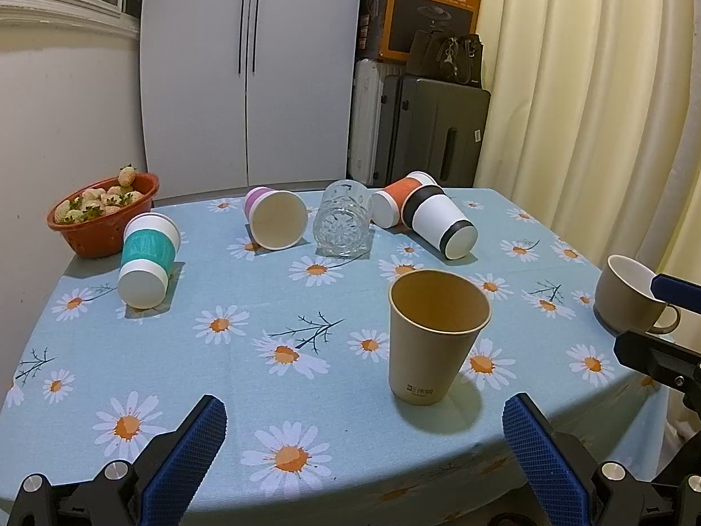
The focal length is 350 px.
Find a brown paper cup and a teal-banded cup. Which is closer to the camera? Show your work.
Brown paper cup: at (434, 336), depth ≈ 20.6 cm
Teal-banded cup: at (146, 263), depth ≈ 29.4 cm
Comparison: 20.6 < 29.4
Closer to the camera: brown paper cup
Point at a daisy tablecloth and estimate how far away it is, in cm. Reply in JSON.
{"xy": [253, 364], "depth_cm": 28.0}
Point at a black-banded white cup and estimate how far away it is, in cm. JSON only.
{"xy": [442, 222], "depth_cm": 42.3}
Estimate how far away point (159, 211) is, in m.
0.502
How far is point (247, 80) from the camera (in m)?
1.264
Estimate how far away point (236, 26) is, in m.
1.080
